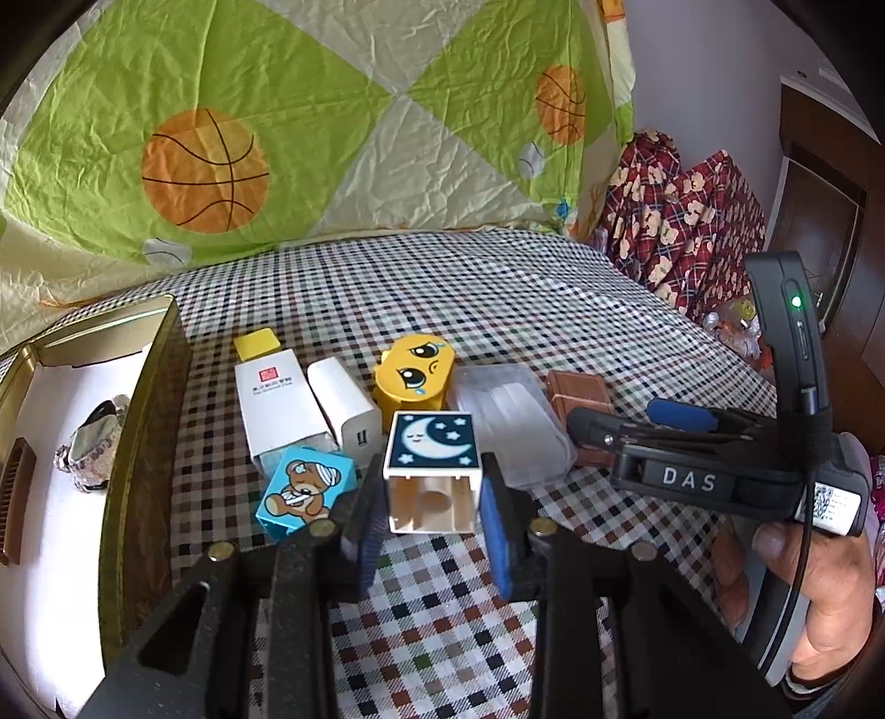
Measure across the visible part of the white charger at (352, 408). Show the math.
Physical span: about 2.3 cm
Endpoints: (328, 421), (372, 399)
Span in the image = sqrt((372 - 328)^2 + (421 - 399)^2) = 49 px
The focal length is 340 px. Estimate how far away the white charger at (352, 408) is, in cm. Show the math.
Distance from the camera = focal length * physical span / span in the image = 340 * 2.3 / 49 = 16.0 cm
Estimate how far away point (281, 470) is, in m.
0.13
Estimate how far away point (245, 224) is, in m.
0.32
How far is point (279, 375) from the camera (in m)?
0.18
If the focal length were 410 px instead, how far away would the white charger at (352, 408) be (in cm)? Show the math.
Distance from the camera = focal length * physical span / span in the image = 410 * 2.3 / 49 = 19.2 cm
